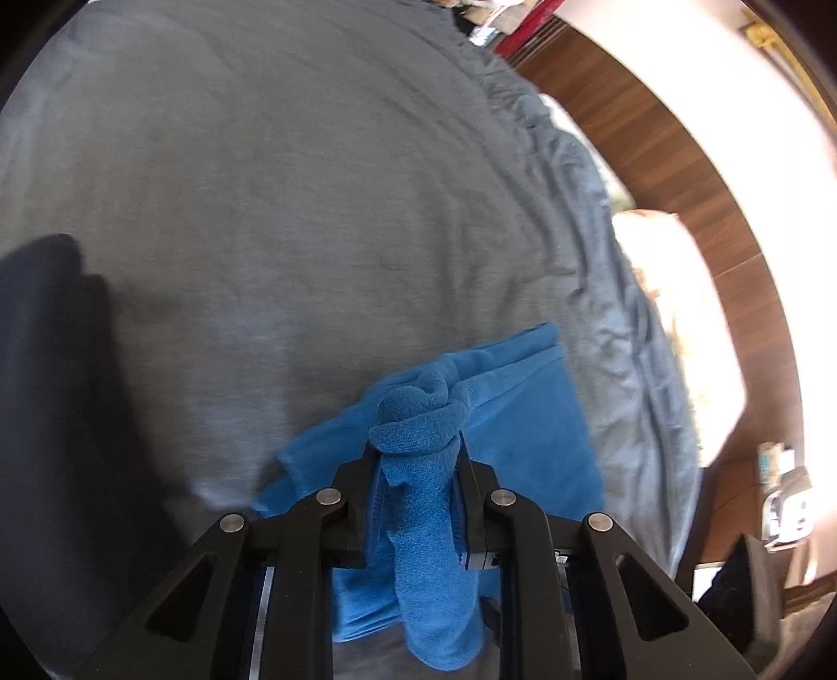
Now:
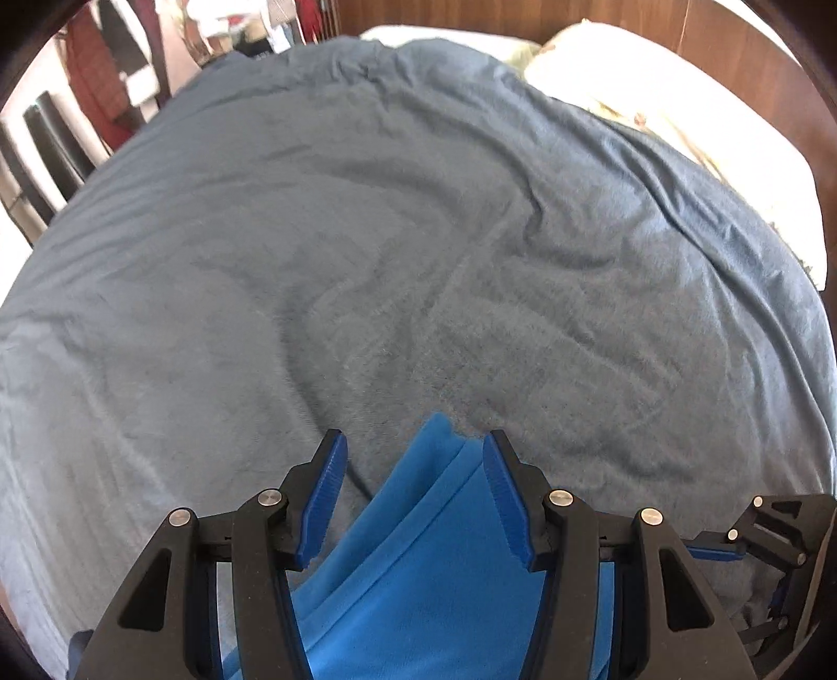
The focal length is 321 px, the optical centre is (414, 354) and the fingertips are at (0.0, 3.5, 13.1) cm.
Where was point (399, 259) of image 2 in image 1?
[511, 247]
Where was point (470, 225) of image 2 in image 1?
[551, 265]
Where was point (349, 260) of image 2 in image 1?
[491, 223]
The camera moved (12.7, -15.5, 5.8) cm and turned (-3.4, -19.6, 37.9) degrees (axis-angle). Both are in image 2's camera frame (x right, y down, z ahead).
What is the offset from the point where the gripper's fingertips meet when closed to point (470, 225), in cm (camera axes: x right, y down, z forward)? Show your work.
In image 1: (551, 265)
Lens distortion: too large to triangulate
Estimated depth ≈ 25.3 cm
Right of the camera ≈ 4.8 cm
Down from the camera ≈ -10.9 cm
From the fingertips = (right, down, depth) - fingertips = (4.8, -10.9, 25.3) - (0.0, 3.5, 13.1) = (4.8, -14.4, 12.2) cm
Is that point where the fingertips would close? no
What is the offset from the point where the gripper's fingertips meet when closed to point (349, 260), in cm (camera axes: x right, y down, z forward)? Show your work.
In image 1: (491, 223)
Lens distortion: small
With the camera's turn undone = (491, 223) rotated by (3.4, 19.6, -37.9) degrees = (494, 127)
Disparity in x = 494 - 349 = 145 px
Pixels from centre = 494 - 414 = 80 px
Depth = (focal length · move right - pixels from centre · move ahead) / disparity = (321 · 12.7 - 80 · 5.8) / 145 = (4076.7 - 464) / 145 = 3612.7 / 145 = 24.9 cm
Right of the camera ≈ -5.3 cm
Down from the camera ≈ -7.7 cm
From the fingertips = (right, down, depth) - fingertips = (-5.3, -7.7, 24.9) - (0.0, 3.5, 13.1) = (-5.3, -11.2, 11.8) cm
Is that point where the fingertips would close? no
